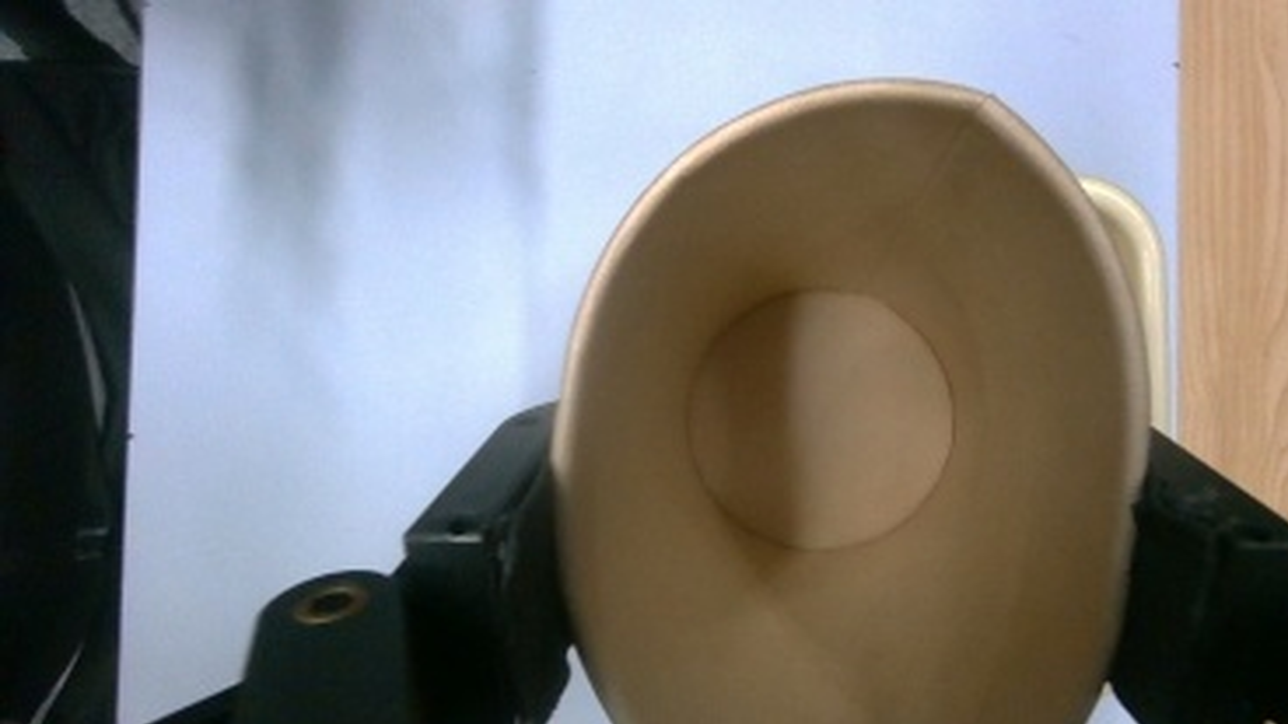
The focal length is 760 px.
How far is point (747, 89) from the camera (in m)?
0.366
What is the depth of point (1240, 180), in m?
0.406
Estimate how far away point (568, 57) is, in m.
0.360
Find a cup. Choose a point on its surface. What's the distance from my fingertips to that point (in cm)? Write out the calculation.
Where the fingertips would meet: pixel (801, 463), depth ≈ 11.2 cm
Cup: pixel (859, 456), depth ≈ 15.7 cm
Ahead = object depth − fingertip depth = 15.7 − 11.2 = 4.5 cm
Right of the fingertips ≈ 1.6 cm
Down from the fingertips ≈ 0.1 cm
Distance = √(ahead² + right² + down²) = √(4.5² + 1.6² + 0.1²) = 4.8 cm
